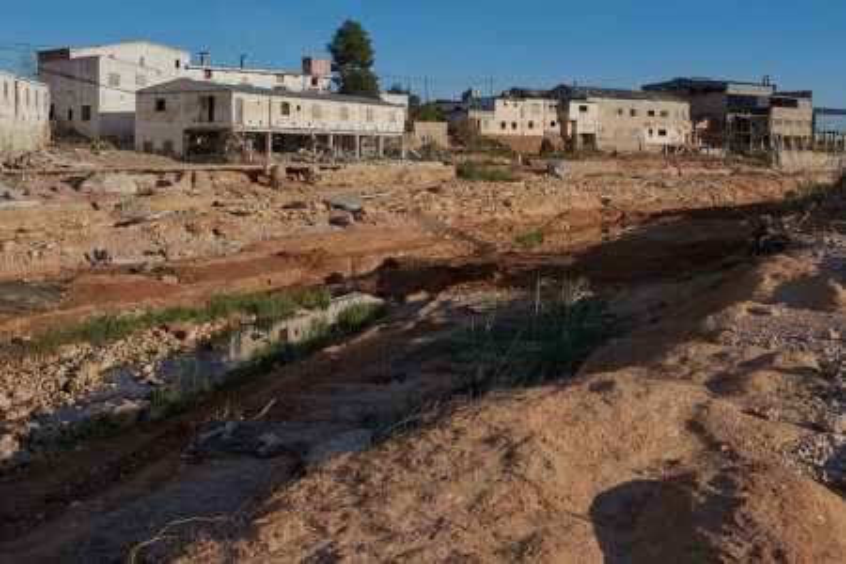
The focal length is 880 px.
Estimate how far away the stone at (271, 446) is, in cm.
860.2
